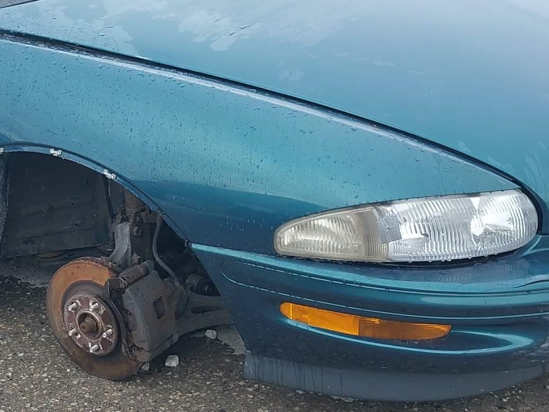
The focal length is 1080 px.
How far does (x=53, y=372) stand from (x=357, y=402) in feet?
2.76

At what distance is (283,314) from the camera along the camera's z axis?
2454 mm

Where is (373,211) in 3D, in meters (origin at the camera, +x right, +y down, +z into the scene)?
(0.21, 0.01, 2.33)

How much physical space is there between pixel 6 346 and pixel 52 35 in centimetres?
98

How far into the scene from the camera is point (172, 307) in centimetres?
278

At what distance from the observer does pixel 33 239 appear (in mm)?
3045

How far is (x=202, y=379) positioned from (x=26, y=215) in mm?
669

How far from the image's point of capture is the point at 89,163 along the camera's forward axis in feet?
8.34

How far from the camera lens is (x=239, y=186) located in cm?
240

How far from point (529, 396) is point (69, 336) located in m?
1.19

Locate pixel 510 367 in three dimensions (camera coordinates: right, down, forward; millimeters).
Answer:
(503, 347, 2437)

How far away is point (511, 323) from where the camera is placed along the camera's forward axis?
2.37 metres

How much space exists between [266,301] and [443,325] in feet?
1.26

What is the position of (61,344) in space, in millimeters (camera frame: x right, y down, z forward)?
(-578, 378, 2907)

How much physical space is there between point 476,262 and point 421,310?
0.16 m

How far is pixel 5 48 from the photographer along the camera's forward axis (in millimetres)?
2688

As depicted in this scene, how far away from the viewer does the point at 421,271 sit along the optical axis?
235 centimetres

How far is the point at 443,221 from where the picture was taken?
235 centimetres
